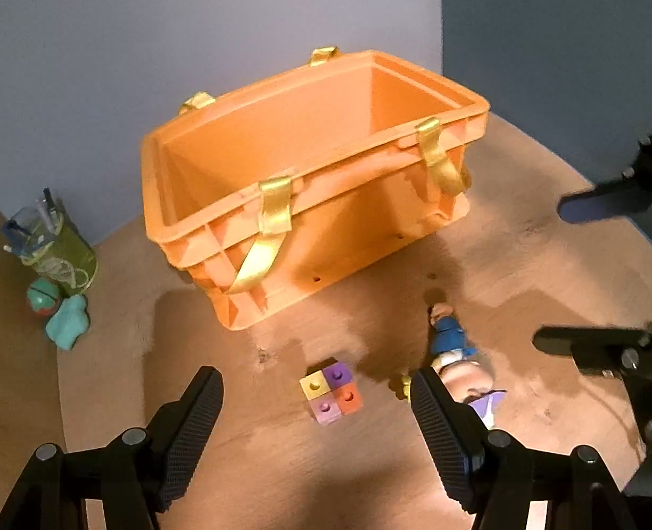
49cm: is the round wooden table at <294, 491> farther than that from the camera?
A. Yes
B. No
=> B
14cm: is the four-coloured block cube at <331, 393> farther than that from the camera?
A. Yes
B. No
=> A
20cm: is the small round toy at <43, 298> farther than that from the camera?
A. No
B. Yes
=> B
20cm: is the green pen cup at <59, 257> farther than that from the camera?
A. No
B. Yes
=> B
